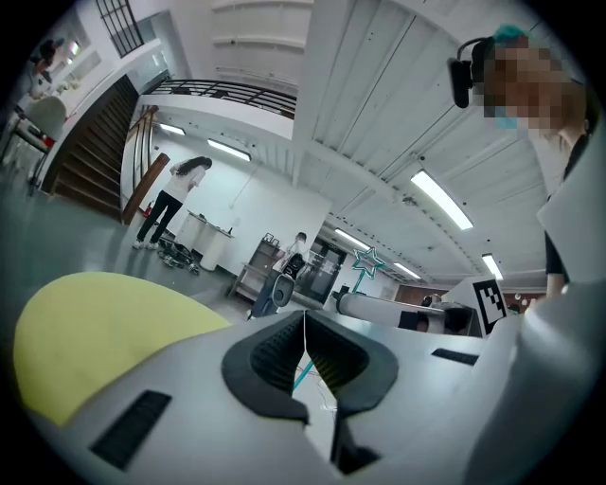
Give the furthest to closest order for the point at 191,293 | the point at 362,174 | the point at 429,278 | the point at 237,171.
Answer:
the point at 429,278 > the point at 237,171 > the point at 362,174 > the point at 191,293

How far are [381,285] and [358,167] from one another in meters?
4.266

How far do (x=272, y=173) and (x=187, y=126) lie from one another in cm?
268.0

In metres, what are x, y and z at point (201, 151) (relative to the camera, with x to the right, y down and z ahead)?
(-2.574, -2.269, 2.860)

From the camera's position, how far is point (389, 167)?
1.671 m

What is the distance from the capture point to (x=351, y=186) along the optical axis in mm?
2441

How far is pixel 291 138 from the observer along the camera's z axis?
1.805m

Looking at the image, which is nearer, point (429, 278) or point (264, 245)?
point (264, 245)

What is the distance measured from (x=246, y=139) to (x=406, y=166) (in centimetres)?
287.1

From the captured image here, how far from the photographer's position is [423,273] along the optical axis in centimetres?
390.1

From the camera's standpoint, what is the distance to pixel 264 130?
179.2 centimetres

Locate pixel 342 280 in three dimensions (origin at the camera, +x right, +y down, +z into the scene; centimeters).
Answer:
(134.1, 137.3, 454.7)

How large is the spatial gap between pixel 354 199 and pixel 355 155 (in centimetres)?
106.7

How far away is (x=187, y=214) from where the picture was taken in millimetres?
2627

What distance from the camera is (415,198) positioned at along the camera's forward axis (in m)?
1.864

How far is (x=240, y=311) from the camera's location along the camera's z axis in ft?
6.656

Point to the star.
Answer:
(368,260)
